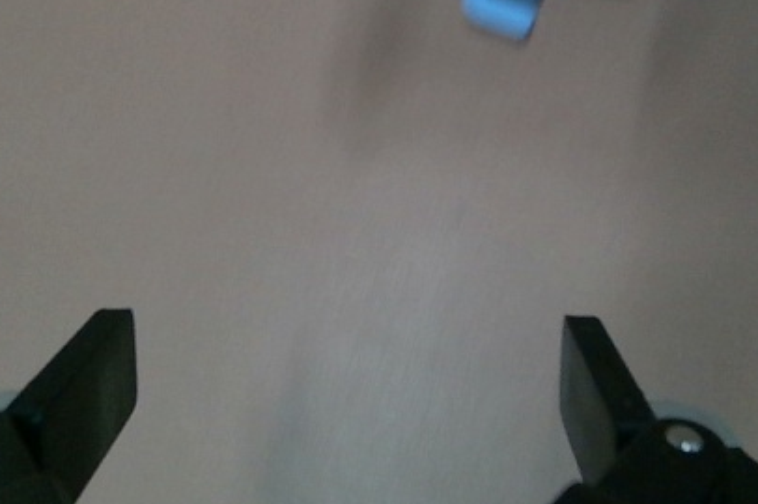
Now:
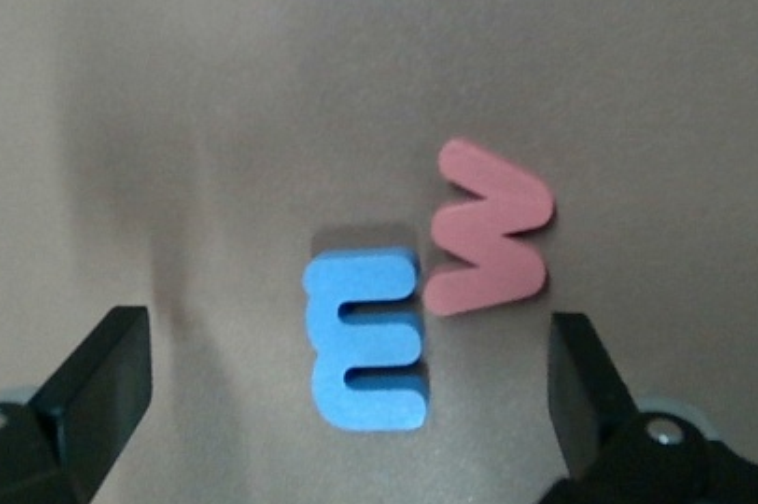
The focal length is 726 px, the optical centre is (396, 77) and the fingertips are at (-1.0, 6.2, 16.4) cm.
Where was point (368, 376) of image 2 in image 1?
out of view
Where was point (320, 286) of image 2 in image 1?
out of view
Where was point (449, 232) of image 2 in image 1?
out of view
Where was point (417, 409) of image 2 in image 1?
[523, 28]
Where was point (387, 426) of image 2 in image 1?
[499, 30]
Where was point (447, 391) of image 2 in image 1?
[548, 25]
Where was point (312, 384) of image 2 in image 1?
out of view
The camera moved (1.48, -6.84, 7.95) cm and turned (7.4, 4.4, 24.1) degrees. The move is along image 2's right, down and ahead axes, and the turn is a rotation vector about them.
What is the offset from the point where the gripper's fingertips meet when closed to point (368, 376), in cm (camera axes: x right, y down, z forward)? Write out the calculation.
In image 1: out of view, so can't triangulate
Depth ~ 15.6 cm
Right of the camera = (x - centre x) * depth / focal length = (368 - 396) * 15.6 / 726 = -0.6 cm
Down from the camera = (y - centre y) * depth / focal length = (376 - 77) * 15.6 / 726 = 6.4 cm
Offset = (right, down, depth) - fingertips = (-0.6, 6.4, 15.6) - (-1.0, 6.2, 16.4) = (0.4, 0.2, -0.8) cm
Between the fingers? yes
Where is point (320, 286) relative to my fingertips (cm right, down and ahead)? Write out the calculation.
In image 1: out of view, so can't triangulate
Depth ~ 15.3 cm
Right of the camera = (x - centre x) * depth / focal length = (320 - 396) * 15.3 / 726 = -1.6 cm
Down from the camera = (y - centre y) * depth / focal length = (286 - 77) * 15.3 / 726 = 4.4 cm
Offset = (right, down, depth) - fingertips = (-1.6, 4.4, 15.3) - (-1.0, 6.2, 16.4) = (-0.6, -1.8, -1.1) cm
Between the fingers? no
